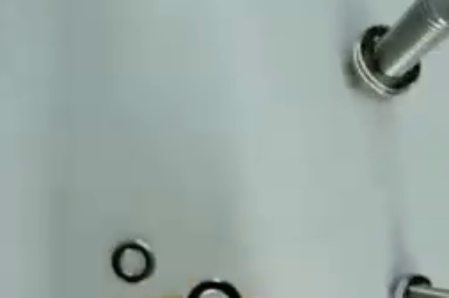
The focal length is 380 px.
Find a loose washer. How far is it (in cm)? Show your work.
Pixel: (119, 261)
Edge pixels: (110, 261), (155, 261)
Size in the image = 155 - 110 = 45 px
Physical size ≈ 1.9 cm
Depth = focal length * physical size / size in the image = 380 * 1.9 / 45 = 16.0 cm
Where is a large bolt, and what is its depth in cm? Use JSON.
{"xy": [403, 45], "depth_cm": 13.6}
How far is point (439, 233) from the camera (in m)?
0.15
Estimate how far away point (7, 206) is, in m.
0.16
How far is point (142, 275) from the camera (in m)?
0.15
